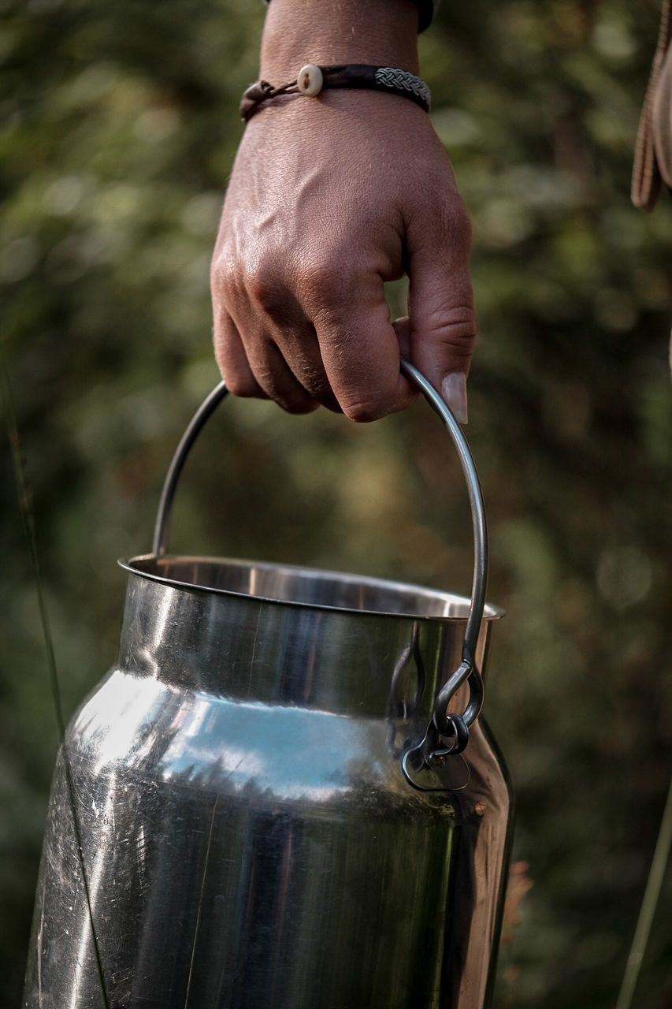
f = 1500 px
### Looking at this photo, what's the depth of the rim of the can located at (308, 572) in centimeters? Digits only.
55.4

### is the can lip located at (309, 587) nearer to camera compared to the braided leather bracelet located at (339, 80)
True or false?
false

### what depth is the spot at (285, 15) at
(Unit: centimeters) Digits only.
50.5

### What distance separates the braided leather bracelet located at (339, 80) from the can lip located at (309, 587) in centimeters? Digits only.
18.3

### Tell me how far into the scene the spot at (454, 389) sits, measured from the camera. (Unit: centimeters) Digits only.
46.9

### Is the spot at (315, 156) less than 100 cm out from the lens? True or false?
true

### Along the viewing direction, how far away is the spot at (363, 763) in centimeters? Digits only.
43.0

